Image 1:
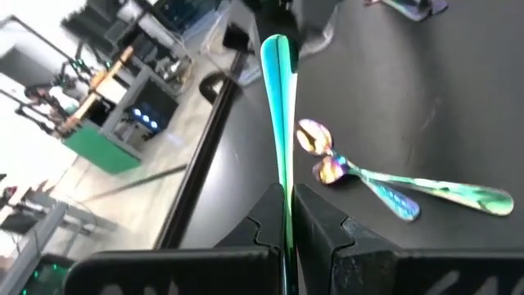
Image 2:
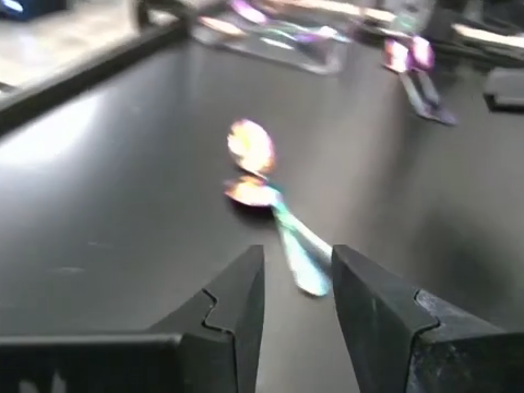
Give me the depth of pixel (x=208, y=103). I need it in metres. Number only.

0.39

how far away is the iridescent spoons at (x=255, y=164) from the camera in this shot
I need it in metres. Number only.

0.30

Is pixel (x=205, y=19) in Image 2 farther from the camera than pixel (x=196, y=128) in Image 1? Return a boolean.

false

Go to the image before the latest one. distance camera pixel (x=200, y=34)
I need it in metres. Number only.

4.27

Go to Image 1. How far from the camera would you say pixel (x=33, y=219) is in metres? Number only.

2.17

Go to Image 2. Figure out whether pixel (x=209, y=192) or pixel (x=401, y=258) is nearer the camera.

pixel (x=401, y=258)

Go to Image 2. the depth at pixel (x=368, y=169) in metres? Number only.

0.32

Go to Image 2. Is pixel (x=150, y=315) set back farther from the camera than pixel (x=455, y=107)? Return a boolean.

false

